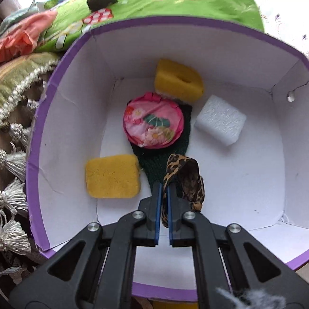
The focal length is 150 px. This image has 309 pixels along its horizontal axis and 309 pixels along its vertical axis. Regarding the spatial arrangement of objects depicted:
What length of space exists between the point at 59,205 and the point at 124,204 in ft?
0.286

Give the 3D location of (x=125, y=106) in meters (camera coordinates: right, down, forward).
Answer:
(-0.045, -0.074, 0.213)

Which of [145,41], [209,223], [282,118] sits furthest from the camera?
[282,118]

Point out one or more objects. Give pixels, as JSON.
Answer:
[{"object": "leopard-print band", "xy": [183, 174]}]

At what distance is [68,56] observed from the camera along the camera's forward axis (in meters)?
0.114

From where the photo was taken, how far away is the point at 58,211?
0.389 feet

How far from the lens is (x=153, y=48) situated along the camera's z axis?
0.154 meters

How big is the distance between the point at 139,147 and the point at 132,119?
3.7cm

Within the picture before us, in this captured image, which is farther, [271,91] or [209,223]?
[271,91]

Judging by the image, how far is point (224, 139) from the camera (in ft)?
0.560

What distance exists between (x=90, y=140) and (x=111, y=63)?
12.0 cm

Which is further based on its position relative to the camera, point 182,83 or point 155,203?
point 182,83

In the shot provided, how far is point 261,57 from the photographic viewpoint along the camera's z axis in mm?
127

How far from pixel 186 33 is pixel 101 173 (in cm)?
19.5

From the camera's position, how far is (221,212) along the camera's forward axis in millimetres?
169

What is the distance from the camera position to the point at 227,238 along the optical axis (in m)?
0.061

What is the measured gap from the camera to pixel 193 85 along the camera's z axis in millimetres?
168

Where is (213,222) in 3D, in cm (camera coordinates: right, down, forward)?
(7.6, 9.1, 16.8)
